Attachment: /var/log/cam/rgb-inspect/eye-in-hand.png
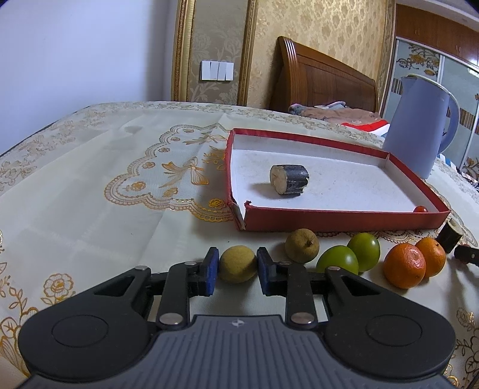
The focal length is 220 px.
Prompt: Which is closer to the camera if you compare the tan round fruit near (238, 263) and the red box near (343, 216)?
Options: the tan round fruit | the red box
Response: the tan round fruit

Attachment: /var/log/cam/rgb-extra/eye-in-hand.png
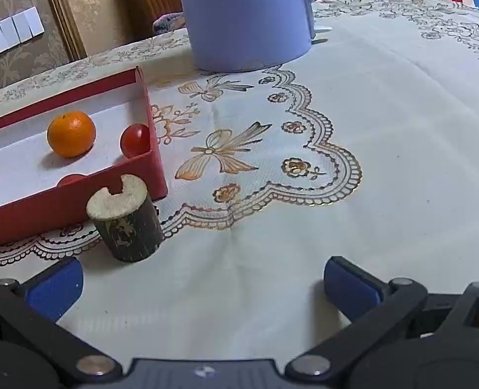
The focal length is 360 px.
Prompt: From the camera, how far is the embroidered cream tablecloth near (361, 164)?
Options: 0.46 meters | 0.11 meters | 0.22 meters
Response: 0.22 meters

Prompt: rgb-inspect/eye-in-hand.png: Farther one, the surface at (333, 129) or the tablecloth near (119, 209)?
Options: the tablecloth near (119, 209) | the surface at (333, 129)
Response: the surface at (333, 129)

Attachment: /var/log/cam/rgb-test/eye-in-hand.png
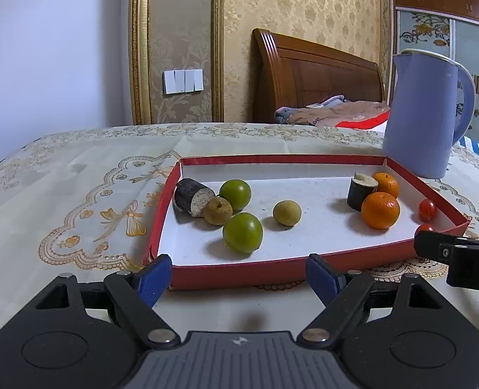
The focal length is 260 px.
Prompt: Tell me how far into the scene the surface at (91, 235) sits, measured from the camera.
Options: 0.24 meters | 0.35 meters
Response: 0.24 meters

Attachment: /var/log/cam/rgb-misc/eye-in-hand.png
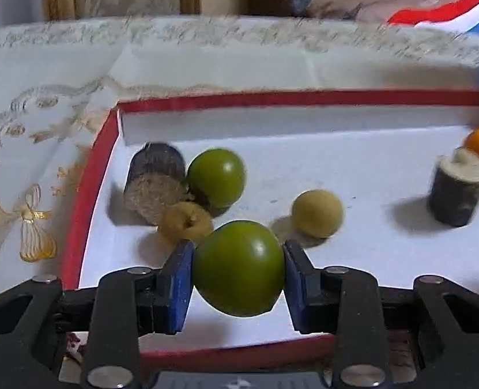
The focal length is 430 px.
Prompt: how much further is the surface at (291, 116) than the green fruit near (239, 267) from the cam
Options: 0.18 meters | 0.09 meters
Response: 0.18 meters

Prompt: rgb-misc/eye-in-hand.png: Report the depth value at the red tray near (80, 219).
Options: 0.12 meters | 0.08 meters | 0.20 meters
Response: 0.20 meters

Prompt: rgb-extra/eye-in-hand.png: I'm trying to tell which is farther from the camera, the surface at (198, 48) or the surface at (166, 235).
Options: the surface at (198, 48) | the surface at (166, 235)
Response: the surface at (198, 48)

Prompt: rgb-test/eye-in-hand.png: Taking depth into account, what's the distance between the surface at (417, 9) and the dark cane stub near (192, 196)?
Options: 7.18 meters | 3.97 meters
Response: 3.97 meters

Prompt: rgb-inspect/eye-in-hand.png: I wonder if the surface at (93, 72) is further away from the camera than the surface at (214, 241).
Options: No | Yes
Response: Yes

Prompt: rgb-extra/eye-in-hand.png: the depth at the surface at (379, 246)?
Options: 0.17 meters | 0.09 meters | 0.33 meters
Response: 0.17 meters

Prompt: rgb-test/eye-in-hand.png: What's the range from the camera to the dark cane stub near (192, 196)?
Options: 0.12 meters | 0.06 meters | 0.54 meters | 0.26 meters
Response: 0.26 meters

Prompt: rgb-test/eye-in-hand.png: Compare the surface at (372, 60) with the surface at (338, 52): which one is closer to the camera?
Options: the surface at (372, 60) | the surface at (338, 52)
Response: the surface at (338, 52)

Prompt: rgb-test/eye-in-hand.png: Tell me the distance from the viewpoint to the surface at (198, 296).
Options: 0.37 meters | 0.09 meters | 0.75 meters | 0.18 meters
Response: 0.18 meters

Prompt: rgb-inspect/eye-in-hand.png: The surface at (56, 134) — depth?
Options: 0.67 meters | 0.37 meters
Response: 0.37 meters

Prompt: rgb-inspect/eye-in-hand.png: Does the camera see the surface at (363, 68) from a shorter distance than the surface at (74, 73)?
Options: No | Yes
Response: No

